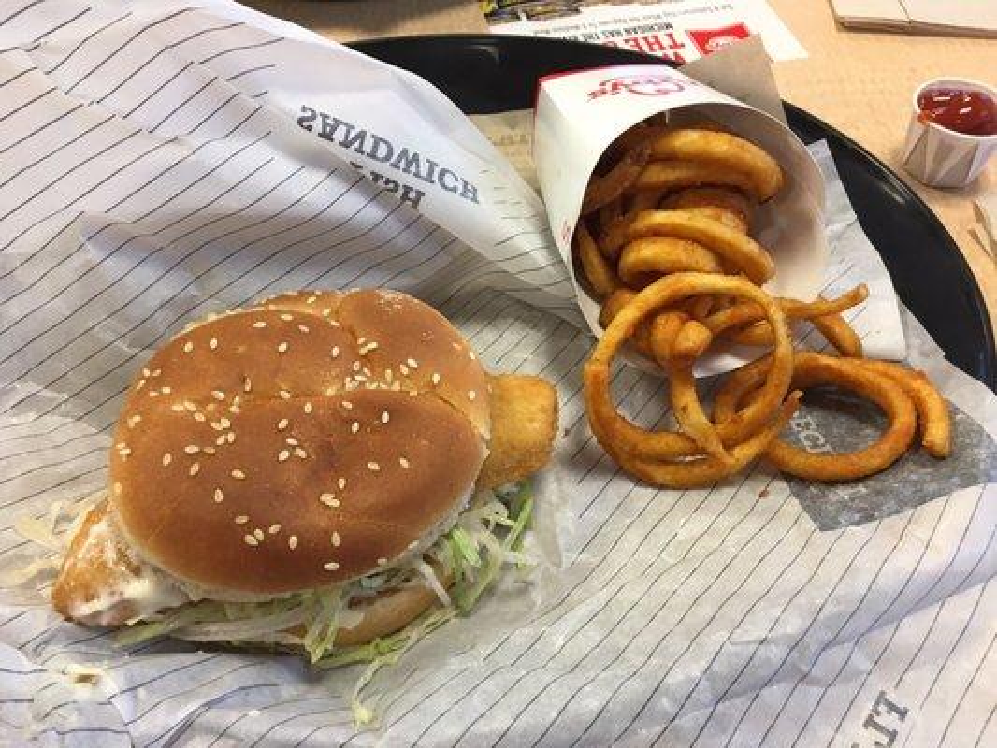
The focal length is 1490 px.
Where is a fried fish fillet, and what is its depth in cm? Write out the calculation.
Pixel: (146, 588)
Edges: (53, 599), (554, 416)
Span in the image = √((554 − 53)² + (599 − 416)²) = 533 px
Physical span ≈ 14.8 cm
Distance from the camera = focal length × physical span ÷ span in the image = 1490 × 14.8 ÷ 533 = 41.4 cm
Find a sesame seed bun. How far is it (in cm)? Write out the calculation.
Pixel: (298, 440)
Edges: (115, 503), (485, 380)
Span in the image = √((485 − 115)² + (503 − 380)²) = 390 px
Physical span ≈ 10.9 cm
Distance from the camera = focal length × physical span ÷ span in the image = 1490 × 10.9 ÷ 390 = 41.6 cm
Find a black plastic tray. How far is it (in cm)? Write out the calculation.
Pixel: (859, 171)
Edges: (365, 42), (982, 300)
Span in the image = √((982 − 365)² + (300 − 42)²) = 669 px
Physical span ≈ 23.3 cm
Distance from the camera = focal length × physical span ÷ span in the image = 1490 × 23.3 ÷ 669 = 51.9 cm
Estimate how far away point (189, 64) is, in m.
0.435
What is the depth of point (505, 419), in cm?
44.2
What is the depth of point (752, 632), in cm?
40.2
